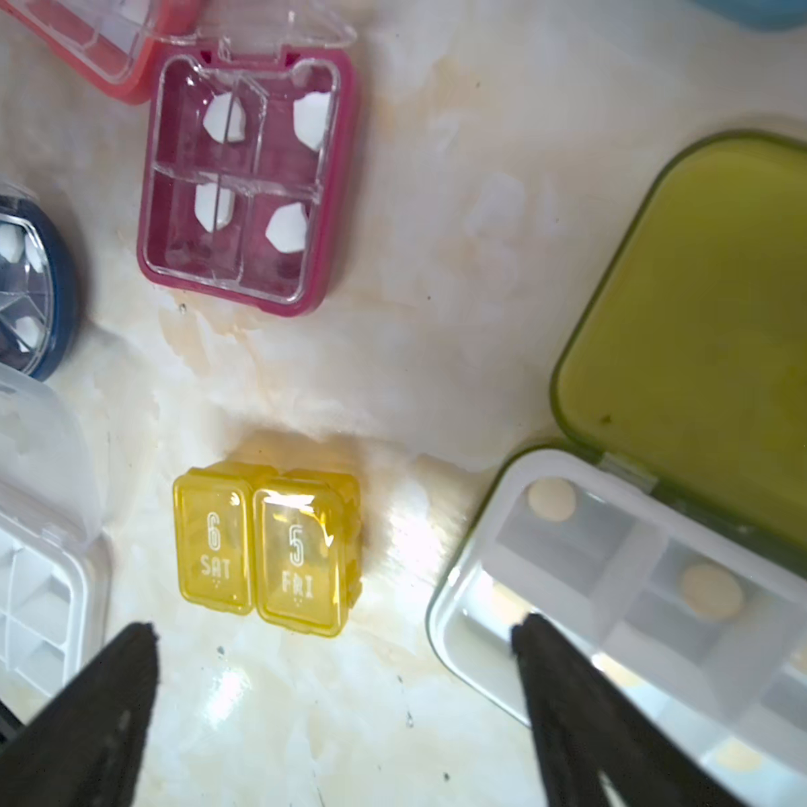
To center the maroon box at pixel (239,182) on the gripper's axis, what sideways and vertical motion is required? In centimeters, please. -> left 3.3 cm; up 8.0 cm
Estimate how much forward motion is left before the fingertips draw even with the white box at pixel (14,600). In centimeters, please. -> roughly 7.6 cm
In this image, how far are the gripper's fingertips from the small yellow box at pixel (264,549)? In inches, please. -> roughly 1.9 in
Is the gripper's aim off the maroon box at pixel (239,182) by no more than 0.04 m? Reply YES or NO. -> NO
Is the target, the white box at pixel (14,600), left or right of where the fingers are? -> left
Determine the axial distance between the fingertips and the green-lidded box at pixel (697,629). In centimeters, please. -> roughly 1.5 cm
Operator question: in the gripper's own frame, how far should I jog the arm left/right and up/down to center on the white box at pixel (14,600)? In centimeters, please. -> left 14.3 cm; down 7.6 cm
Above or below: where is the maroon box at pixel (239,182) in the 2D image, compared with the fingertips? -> above
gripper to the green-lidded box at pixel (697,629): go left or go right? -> right
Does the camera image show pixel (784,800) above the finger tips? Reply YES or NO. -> NO
